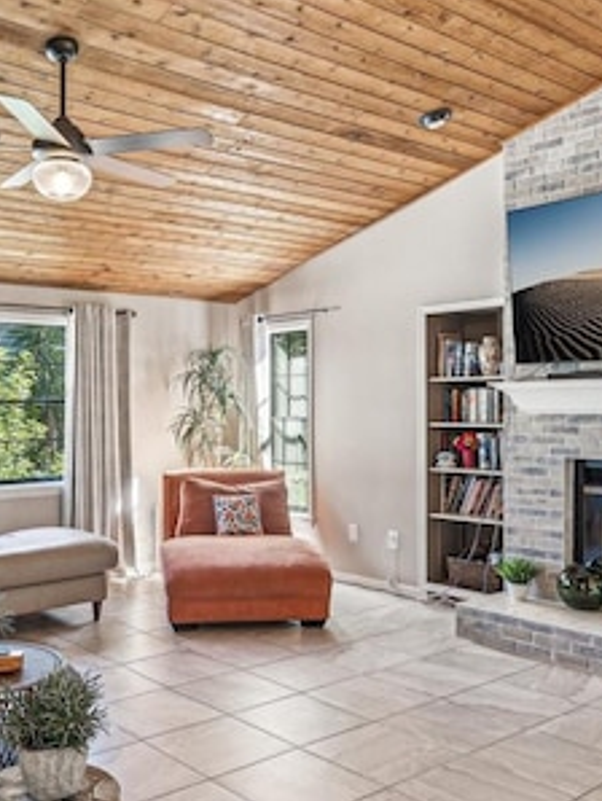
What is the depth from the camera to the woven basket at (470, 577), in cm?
585.0
